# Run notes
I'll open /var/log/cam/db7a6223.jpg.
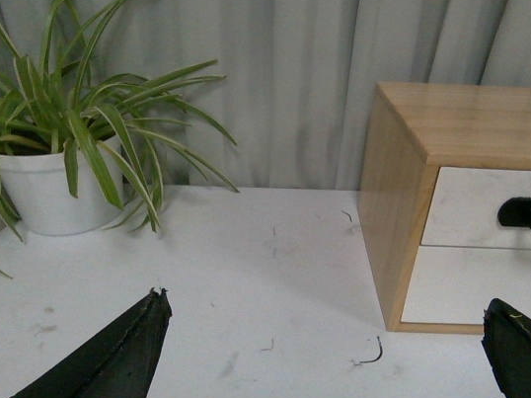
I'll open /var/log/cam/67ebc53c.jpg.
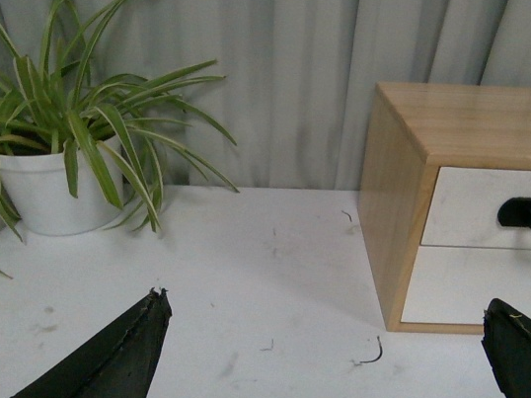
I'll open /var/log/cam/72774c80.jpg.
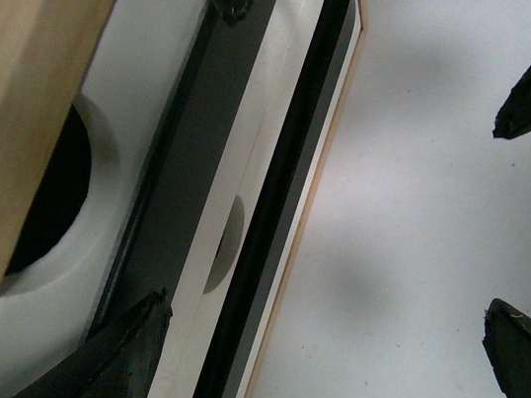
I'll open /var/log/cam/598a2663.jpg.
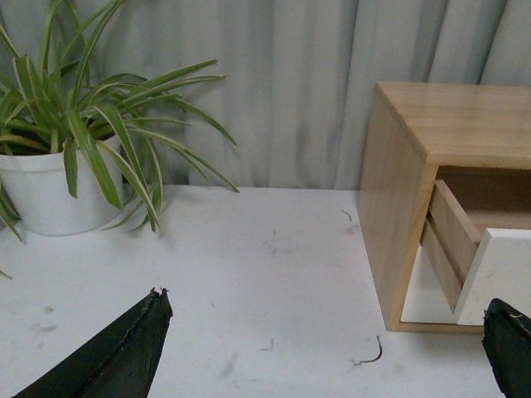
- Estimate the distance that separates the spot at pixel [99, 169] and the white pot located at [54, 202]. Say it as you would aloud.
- One hundred thirteen millimetres
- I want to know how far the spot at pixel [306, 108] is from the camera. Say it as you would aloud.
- Six hundred twenty-one millimetres
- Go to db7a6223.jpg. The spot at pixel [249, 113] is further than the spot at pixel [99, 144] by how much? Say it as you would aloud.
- One hundred thirty-six millimetres
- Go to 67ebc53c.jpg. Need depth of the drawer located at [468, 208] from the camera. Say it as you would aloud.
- Three hundred thirty-six millimetres
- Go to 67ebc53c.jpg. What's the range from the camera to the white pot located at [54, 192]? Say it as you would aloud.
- Five hundred twenty-six millimetres
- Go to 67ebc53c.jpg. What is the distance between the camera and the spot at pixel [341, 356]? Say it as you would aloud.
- Three hundred ninety-three millimetres
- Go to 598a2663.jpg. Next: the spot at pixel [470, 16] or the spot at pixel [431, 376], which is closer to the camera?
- The spot at pixel [431, 376]
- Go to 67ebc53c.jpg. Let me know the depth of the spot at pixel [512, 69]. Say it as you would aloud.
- Five hundred fifty-four millimetres
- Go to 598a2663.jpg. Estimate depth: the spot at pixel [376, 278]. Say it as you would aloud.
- Four hundred eighty millimetres
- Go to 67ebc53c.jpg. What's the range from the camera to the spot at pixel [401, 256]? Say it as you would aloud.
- Three hundred seventy-six millimetres
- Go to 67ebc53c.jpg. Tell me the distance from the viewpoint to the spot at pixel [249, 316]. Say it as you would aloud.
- Four hundred forty-five millimetres
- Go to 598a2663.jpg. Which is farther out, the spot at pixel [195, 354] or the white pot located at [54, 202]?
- The white pot located at [54, 202]
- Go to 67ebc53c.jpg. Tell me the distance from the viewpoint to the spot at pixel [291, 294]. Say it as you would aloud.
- Four hundred seventy-six millimetres
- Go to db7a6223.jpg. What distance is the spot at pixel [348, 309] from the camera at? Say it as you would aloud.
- Four hundred fifty-two millimetres
